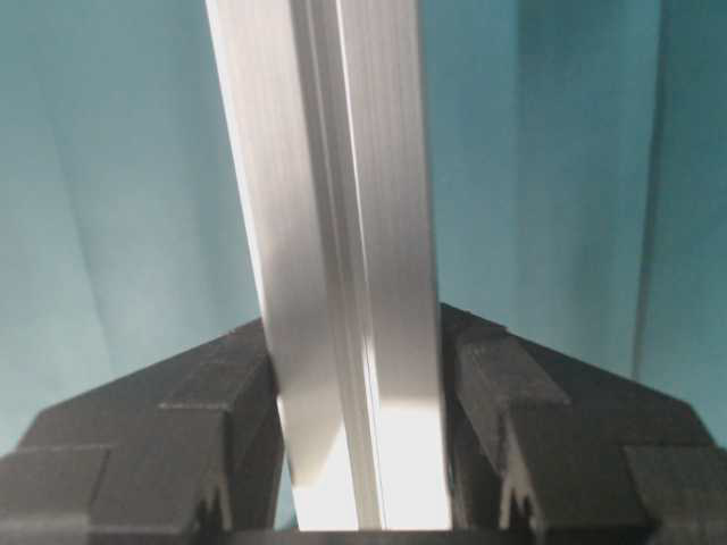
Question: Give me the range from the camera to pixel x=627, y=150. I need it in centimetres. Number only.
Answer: 40.7

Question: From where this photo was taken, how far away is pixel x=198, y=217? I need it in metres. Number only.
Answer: 0.426

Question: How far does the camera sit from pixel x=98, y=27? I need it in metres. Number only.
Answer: 0.383

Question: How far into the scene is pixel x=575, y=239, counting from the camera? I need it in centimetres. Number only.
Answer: 43.1

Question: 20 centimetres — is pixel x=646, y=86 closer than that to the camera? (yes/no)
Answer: no

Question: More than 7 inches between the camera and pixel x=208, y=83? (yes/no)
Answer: yes

